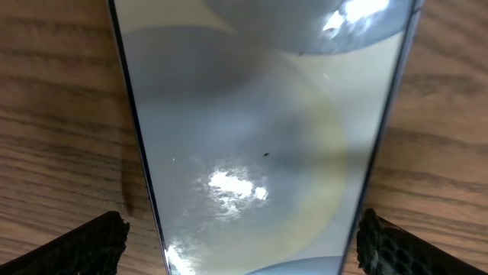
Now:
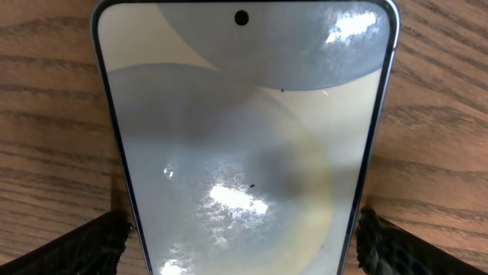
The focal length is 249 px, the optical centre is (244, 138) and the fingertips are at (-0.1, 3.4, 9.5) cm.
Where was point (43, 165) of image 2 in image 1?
[56, 134]
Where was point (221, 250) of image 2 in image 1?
[233, 220]
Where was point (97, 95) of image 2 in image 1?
[110, 62]
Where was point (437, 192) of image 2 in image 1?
[448, 165]
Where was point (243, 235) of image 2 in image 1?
[255, 205]
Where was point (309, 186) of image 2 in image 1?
[323, 157]
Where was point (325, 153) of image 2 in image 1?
[340, 121]
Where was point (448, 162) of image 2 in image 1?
[463, 134]
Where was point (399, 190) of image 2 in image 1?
[411, 163]
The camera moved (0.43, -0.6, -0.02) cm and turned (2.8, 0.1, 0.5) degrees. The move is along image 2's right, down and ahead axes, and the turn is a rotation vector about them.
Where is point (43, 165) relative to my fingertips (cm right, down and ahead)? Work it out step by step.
Match in image 1: (56, 134)
Lens distortion: small
Corrected for the turn = (56, 134) rotated by (-2.8, -0.1, -0.5) degrees = (55, 148)
Disparity in y = 148 - 165 = -17 px
Pixels from centre = 148 - 138 = 10 px
Depth = (focal length · move down - pixels from centre · move ahead) / disparity = (249 · (-0.6) - 10 · (-0.02)) / (-17) = (-149.4 - (-0.2)) / (-17) = -149.2 / (-17) = 8.8 cm
Right of the camera = (x - centre x) · depth / focal length = (43 - 244) · 8.8 / 249 = -7.1 cm
Down from the camera = (y - centre y) · depth / focal length = (165 - 138) · 8.8 / 249 = 1.0 cm
Offset = (right, down, depth) - fingertips = (-7.1, 1.0, 8.8) - (-0.1, 3.4, 9.5) = (-7.0, -2.4, -0.7) cm
Between the fingers? no
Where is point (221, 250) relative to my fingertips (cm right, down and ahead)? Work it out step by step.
Match in image 1: (233, 220)
Lens distortion: small
Corrected for the turn = (233, 220) rotated by (-2.8, -0.1, -0.5) degrees = (233, 234)
Disparity in y = 234 - 250 = -16 px
Pixels from centre = 234 - 138 = 96 px
Depth = (focal length · move down - pixels from centre · move ahead) / disparity = (249 · (-0.6) - 96 · (-0.02)) / (-16) = (-149.4 - (-1.92)) / (-16) = -147.48 / (-16) = 9.2 cm
Right of the camera = (x - centre x) · depth / focal length = (221 - 244) · 9.2 / 249 = -0.8 cm
Down from the camera = (y - centre y) · depth / focal length = (250 - 138) · 9.2 / 249 = 4.1 cm
Offset = (right, down, depth) - fingertips = (-0.8, 4.1, 9.2) - (-0.1, 3.4, 9.5) = (-0.7, 0.7, -0.3) cm
Between the fingers? yes
